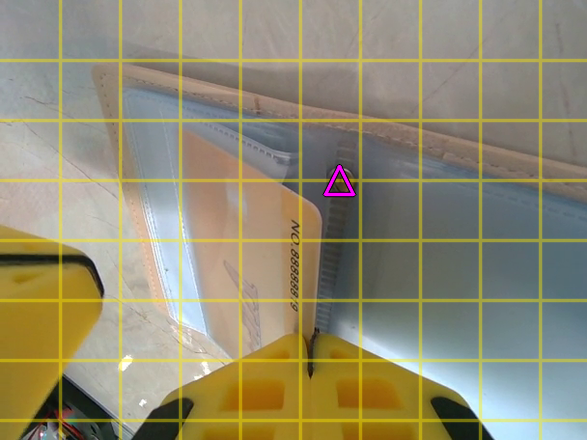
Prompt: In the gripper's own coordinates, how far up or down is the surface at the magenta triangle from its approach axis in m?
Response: 0.040 m up.

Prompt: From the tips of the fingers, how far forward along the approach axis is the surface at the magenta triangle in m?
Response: About 0.016 m.

